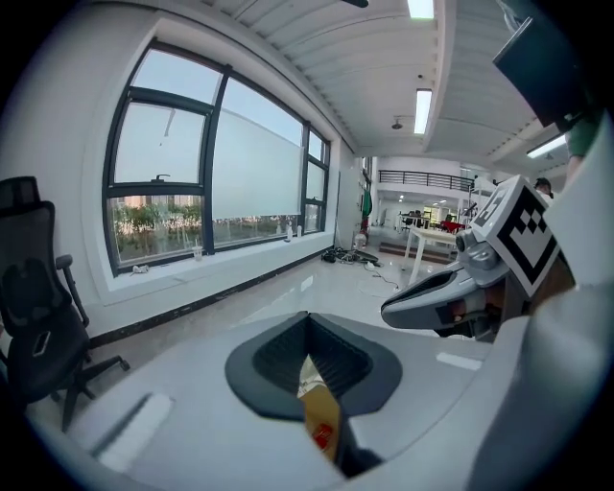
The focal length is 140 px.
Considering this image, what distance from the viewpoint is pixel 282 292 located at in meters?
1.523

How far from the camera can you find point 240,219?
168.2cm

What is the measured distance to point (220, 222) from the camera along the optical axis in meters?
1.460

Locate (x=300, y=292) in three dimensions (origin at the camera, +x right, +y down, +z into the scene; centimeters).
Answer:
(-6.2, 53.5, 157.3)

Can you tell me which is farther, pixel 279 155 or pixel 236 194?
pixel 279 155

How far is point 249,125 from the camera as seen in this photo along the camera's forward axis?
4.780 feet

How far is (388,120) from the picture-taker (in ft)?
7.178

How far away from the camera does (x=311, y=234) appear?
298.2 cm

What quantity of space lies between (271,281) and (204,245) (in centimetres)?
87.3

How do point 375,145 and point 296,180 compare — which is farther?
point 375,145

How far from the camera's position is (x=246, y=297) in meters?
1.378

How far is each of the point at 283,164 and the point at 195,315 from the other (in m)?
2.248

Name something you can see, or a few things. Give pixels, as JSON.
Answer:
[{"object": "bin", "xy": [322, 417]}]

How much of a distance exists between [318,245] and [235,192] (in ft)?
5.800

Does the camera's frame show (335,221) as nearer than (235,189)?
No

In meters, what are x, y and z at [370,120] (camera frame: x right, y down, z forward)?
(1.346, -2.594, 2.332)

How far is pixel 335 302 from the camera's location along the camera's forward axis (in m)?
1.398

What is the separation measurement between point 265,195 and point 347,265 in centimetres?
175.4
